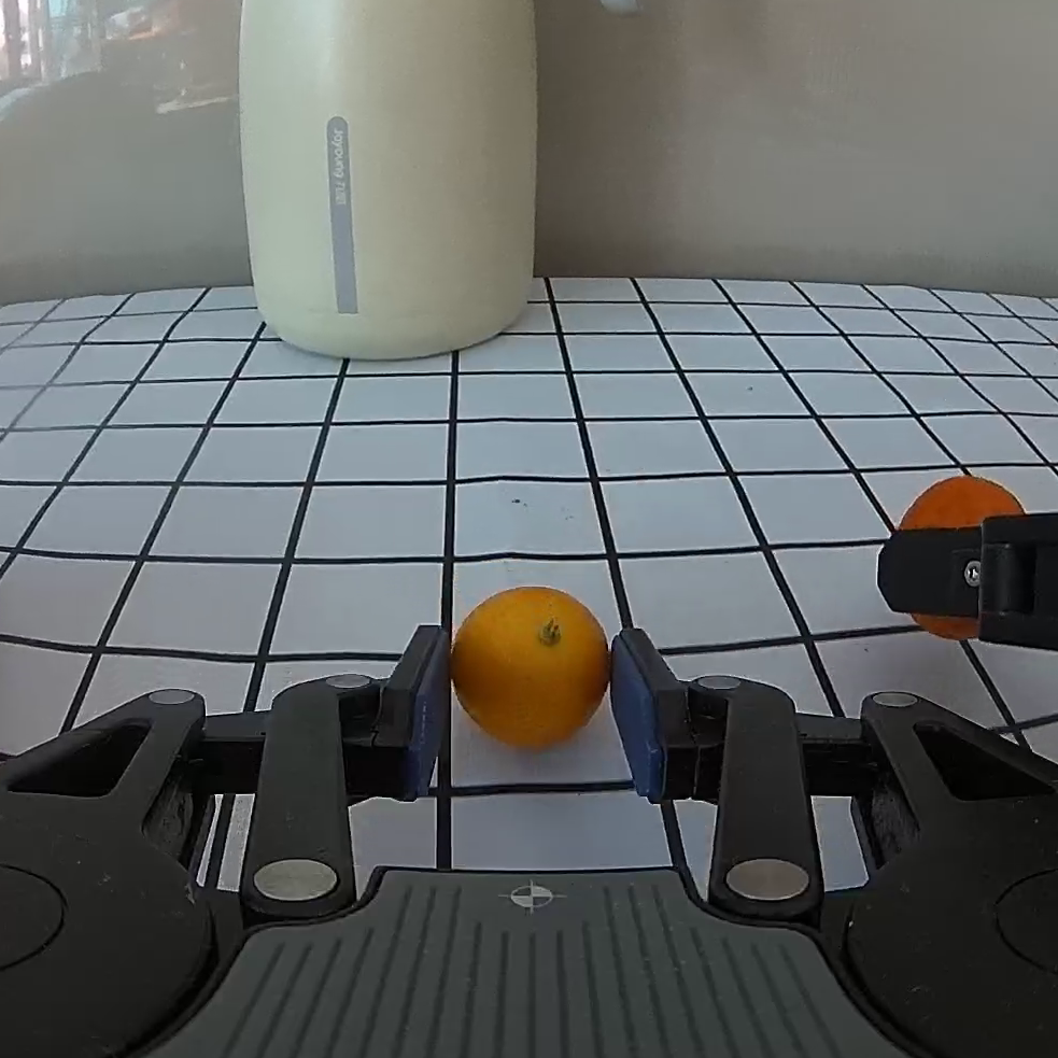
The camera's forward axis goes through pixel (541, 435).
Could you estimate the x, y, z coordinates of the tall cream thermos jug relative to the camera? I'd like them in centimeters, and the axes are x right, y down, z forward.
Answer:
(-5.4, -16.1, 26.3)
